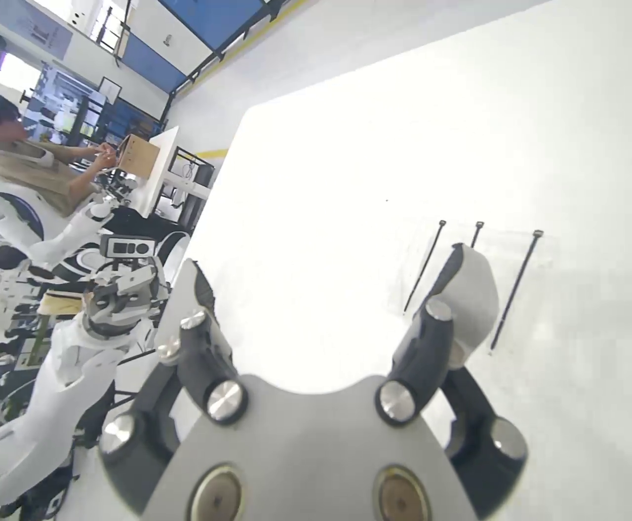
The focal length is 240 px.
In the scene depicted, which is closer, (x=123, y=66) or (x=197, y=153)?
(x=197, y=153)

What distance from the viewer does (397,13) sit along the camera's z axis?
1.274 m

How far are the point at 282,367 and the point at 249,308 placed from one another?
0.128 m

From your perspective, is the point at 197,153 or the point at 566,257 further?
the point at 197,153

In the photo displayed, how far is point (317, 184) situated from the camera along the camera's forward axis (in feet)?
1.216

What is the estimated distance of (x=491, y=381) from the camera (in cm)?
18.2

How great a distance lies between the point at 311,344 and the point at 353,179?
23.8 centimetres

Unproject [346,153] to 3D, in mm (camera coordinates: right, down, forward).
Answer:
(41, -149, 347)

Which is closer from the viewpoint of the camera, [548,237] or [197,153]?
[548,237]

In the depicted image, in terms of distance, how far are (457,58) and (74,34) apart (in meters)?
5.482

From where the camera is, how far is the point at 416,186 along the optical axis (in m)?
0.264

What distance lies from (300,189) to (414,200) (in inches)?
7.95

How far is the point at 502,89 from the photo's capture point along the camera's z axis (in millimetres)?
229

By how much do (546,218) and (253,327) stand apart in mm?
394

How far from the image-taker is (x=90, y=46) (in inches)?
127.16

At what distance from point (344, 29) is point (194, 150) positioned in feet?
7.212

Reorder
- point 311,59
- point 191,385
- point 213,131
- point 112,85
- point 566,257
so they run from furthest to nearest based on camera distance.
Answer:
1. point 112,85
2. point 213,131
3. point 311,59
4. point 566,257
5. point 191,385

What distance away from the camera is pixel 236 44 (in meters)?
2.799

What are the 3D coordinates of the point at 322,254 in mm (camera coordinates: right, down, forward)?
(4, 9, 326)

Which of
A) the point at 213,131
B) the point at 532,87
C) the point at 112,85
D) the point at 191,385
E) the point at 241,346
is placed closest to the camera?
the point at 191,385

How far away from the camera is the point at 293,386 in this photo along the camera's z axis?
0.297 meters

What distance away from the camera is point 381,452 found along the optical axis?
51mm

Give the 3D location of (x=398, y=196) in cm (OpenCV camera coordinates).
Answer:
(9.6, -6.5, 27.5)
